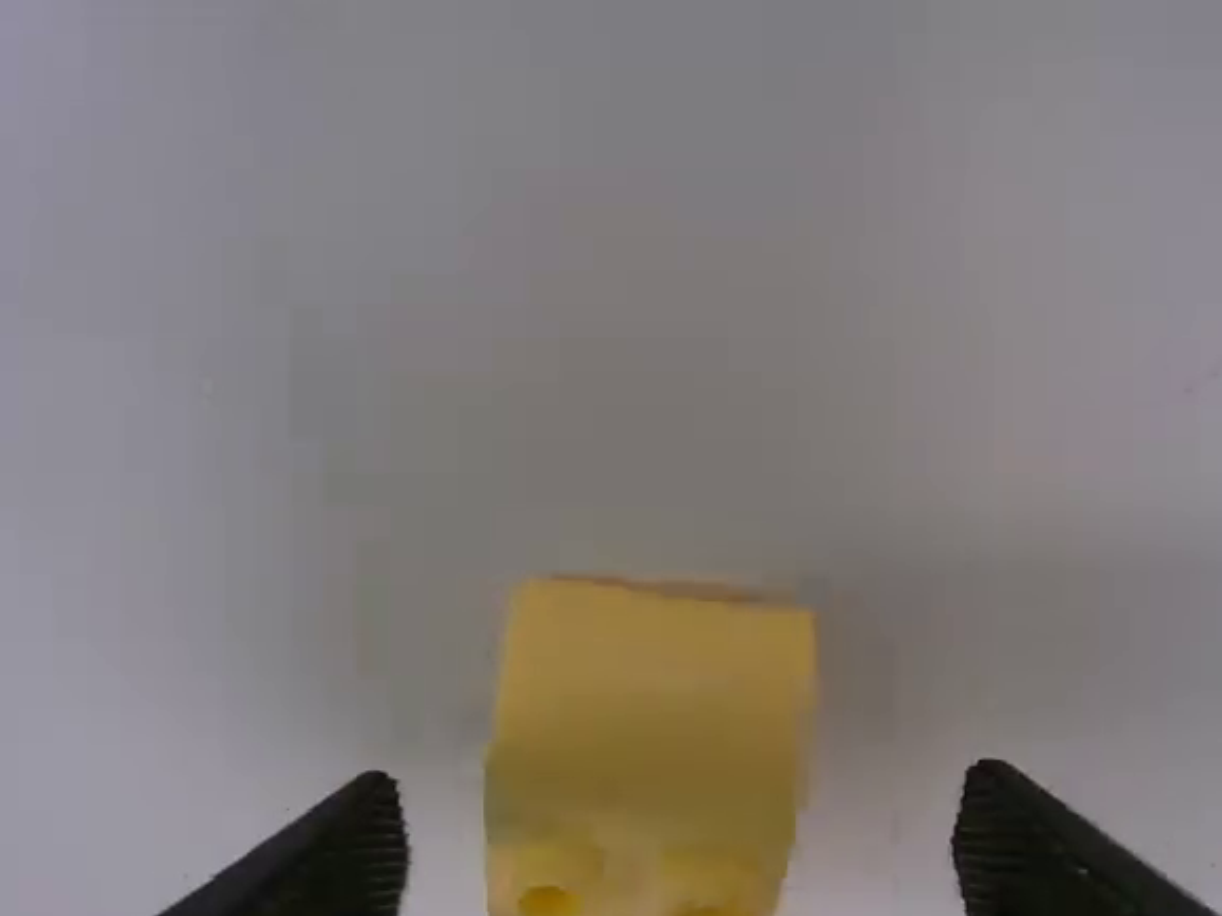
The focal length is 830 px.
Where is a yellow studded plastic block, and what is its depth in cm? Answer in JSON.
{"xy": [648, 729], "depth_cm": 8.1}
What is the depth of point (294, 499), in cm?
8.9
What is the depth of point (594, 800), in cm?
8.1
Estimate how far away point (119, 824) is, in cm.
11.7
